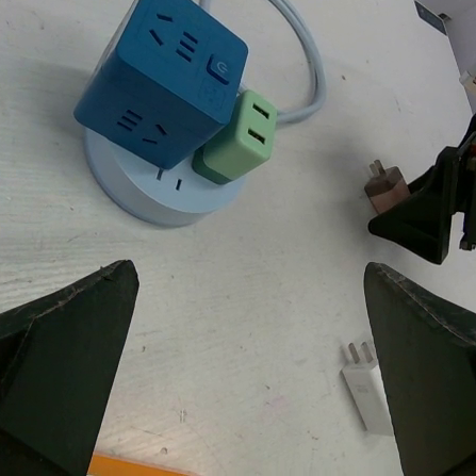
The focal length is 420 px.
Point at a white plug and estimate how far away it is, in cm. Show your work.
Position in the image: (362, 372)
Edges: (351, 343), (382, 434)
Span in pixels = √((382 - 351)² + (434 - 343)²) = 96 px
True span ≈ 7.3 cm
Distance = focal length × true span / span in pixels = 420 × 7.3 / 96 = 31.9 cm
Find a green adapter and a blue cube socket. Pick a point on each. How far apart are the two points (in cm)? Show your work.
Green adapter: pixel (240, 148), depth ≈ 22.5 cm
Blue cube socket: pixel (159, 97), depth ≈ 18.6 cm
Difference across the image ≈ 3.8 cm
Depth difference = 22.5 - 18.6 = 3.9 cm
Straight-line distance = √(difference across the image² + depth difference²) = √(3.8² + 3.9²) = 5.4 cm
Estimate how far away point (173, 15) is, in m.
0.194
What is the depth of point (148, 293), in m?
0.245
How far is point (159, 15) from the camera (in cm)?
18.9
